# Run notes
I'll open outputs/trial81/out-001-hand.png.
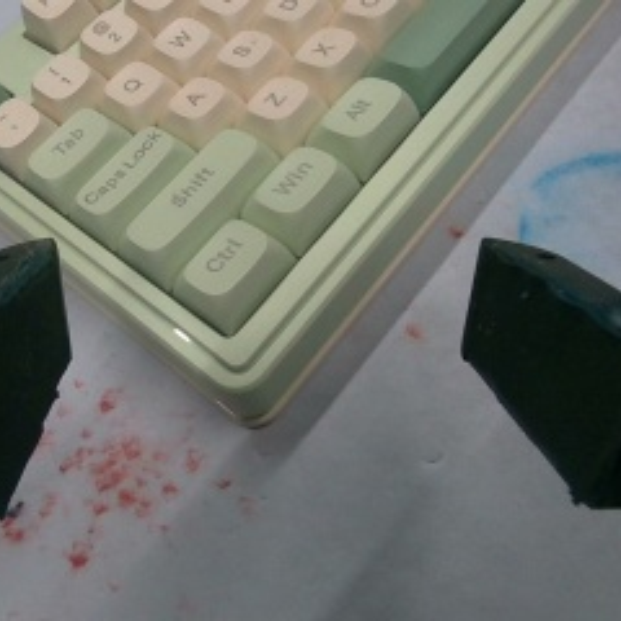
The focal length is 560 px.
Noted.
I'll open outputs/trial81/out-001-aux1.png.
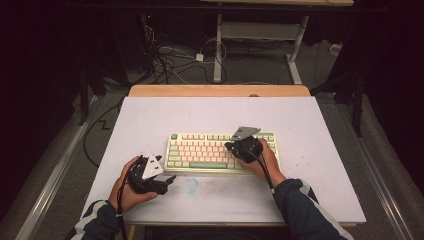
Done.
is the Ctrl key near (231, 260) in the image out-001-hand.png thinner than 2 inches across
yes
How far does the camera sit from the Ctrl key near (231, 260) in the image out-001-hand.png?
Depth: 4.6 inches.
